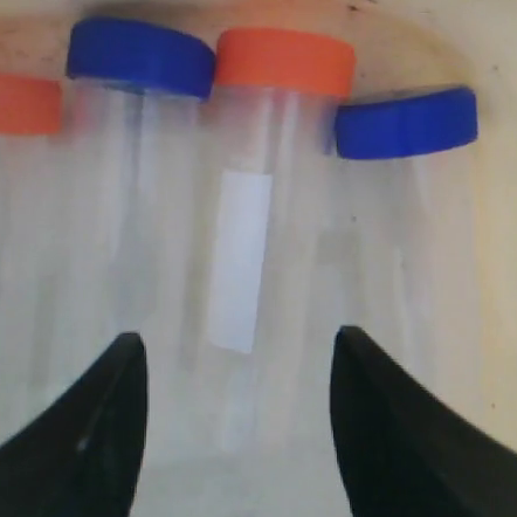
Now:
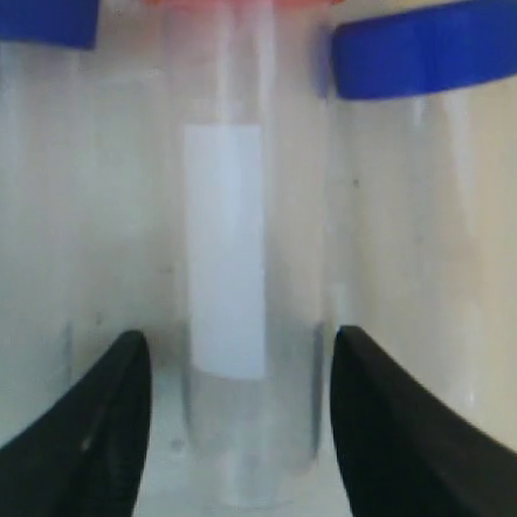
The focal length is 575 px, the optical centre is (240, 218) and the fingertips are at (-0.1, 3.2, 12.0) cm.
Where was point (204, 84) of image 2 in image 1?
[241, 144]
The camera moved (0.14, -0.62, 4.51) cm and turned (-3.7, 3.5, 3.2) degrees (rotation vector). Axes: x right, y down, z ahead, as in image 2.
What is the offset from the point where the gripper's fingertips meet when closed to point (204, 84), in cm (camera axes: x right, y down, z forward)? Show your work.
Same point in image 1: (241, 144)
Lens distortion: too large to triangulate
Estimated depth ≈ 10.3 cm
Right of the camera = (x − centre x) × depth / focal length = (204 − 240) × 10.3 / 575 = -0.6 cm
Down from the camera = (y − centre y) × depth / focal length = (84 − 218) × 10.3 / 575 = -2.4 cm
From the fingertips = (right, down, depth) − fingertips = (-0.6, -2.4, 10.3) − (-0.1, 3.2, 12.0) = (-0.5, -5.6, -1.7) cm
If I closed now, would that point be between the fingertips? no
